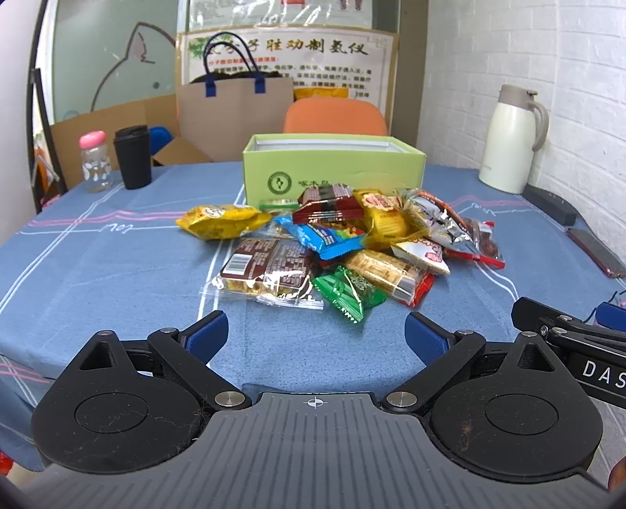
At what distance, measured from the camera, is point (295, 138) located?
0.540 m

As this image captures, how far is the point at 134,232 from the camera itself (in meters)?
0.364

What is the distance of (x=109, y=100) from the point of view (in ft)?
3.409

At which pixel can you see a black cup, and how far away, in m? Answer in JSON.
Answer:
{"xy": [132, 156], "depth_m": 0.482}

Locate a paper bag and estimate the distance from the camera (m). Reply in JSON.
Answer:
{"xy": [234, 114], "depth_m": 0.936}

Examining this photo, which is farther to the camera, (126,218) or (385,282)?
(126,218)

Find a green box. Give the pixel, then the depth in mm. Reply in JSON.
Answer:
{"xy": [333, 166], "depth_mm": 422}

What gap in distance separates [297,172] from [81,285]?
0.334 m

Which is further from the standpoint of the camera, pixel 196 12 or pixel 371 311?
pixel 196 12

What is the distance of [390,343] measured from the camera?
225mm

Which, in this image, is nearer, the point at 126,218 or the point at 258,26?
the point at 126,218

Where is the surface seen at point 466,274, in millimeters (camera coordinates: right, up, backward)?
(171, -33, -309)

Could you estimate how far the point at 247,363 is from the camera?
202mm

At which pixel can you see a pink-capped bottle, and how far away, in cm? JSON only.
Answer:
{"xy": [93, 162], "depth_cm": 47.5}

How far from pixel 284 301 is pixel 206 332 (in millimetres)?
133

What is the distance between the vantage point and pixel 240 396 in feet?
0.204

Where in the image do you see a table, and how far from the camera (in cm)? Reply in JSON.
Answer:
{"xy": [98, 266], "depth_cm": 28.8}

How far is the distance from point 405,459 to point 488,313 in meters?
0.260

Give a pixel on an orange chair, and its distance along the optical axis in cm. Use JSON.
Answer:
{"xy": [335, 116], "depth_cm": 90.7}

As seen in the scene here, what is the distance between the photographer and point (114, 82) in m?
0.996

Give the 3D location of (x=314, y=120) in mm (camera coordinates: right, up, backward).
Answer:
(-18, 413, -899)

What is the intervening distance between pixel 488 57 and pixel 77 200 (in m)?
1.197

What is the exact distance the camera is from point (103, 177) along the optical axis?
0.507 m
